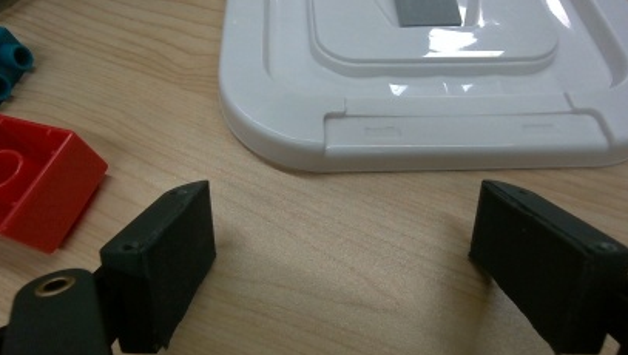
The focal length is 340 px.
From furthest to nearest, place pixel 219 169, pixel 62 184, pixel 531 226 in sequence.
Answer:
pixel 219 169 → pixel 62 184 → pixel 531 226

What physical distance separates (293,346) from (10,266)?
8.8cm

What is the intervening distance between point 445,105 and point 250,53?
0.073 metres

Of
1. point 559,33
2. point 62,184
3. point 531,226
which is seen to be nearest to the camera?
point 531,226

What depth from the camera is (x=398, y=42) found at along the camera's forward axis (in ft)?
0.429

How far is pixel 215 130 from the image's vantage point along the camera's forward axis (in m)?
0.124

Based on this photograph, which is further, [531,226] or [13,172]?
[13,172]

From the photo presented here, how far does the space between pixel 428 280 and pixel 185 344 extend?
0.069 meters

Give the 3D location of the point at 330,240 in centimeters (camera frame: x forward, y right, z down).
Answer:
(10.3, 0.5, 1.9)

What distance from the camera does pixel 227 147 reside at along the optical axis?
0.393ft

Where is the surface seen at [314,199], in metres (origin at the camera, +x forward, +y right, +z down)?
(0.109, 0.000, 0.007)

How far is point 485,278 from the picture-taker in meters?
0.096

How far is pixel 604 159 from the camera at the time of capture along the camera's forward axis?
11.2 cm

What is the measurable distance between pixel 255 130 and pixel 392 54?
0.061m

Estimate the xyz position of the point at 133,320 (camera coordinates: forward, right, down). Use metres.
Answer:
(0.058, -0.031, 0.025)

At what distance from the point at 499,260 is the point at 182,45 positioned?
0.473ft

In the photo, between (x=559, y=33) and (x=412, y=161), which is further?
(x=559, y=33)

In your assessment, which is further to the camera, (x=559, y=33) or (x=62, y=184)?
(x=559, y=33)

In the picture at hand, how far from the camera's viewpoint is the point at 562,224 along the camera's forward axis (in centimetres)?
6.4

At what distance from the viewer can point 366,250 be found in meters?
0.101

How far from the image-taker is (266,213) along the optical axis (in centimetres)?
10.7

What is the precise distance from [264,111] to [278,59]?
0.031 metres

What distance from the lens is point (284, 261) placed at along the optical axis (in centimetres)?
10.0
